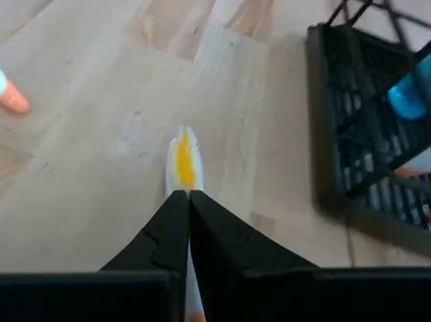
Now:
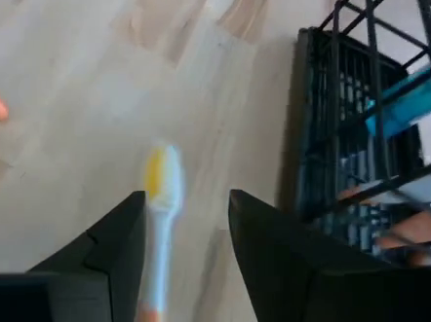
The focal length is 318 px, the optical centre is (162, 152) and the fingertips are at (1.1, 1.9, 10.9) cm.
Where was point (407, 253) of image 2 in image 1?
out of view
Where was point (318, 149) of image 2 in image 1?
[349, 127]
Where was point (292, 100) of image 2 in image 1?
[311, 88]
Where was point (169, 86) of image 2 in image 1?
[185, 81]
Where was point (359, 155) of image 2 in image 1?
[391, 134]
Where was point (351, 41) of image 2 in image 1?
[359, 32]
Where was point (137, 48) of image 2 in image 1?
[151, 50]
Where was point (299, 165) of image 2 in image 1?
[332, 143]
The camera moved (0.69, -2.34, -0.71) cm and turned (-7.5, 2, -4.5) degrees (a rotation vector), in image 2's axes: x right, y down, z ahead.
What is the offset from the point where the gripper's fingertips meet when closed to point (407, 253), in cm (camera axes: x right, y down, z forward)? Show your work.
Same point in image 1: out of view, so can't triangulate
Depth ≈ 14.4 cm
Right of the camera ≈ 11.2 cm
Down from the camera ≈ 4.7 cm
Offset = (right, down, depth) − fingertips = (11.2, 4.7, 14.4) − (1.1, 1.9, 10.9) = (10.1, 2.8, 3.5) cm
Between the fingers? no
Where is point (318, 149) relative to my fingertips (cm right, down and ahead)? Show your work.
Same point in image 1: (349, 127)
Lens distortion: small
Corrected for the turn = (349, 127) rotated by (7.5, -2, 4.5) degrees = (340, 100)
Parallax in y = 100 − 149 = -49 px
Pixels from centre = 100 − 152 = -52 px
Depth = (focal length × move down − pixels from centre × move ahead) / parallax = (318 × (-2.34) − (-52) × (-0.71)) / (-49) = (-744.12 − 36.92) / (-49) = -781.04 / (-49) = 15.9 cm
Right of the camera = (x − centre x) × depth / focal length = (318 − 162) × 15.9 / 318 = 7.8 cm
Down from the camera = (y − centre y) × depth / focal length = (149 − 152) × 15.9 / 318 = -0.2 cm
Offset = (right, down, depth) − fingertips = (7.8, -0.2, 15.9) − (1.1, 1.9, 10.9) = (6.7, -2.1, 5.0) cm
Between the fingers? no
